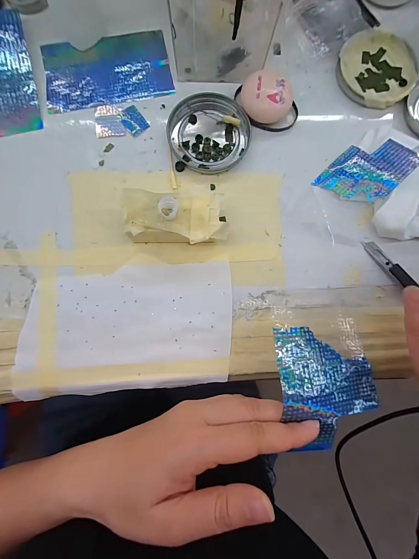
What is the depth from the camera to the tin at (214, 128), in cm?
24.6
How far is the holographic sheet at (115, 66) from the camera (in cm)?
25.6
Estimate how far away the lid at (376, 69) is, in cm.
25.8
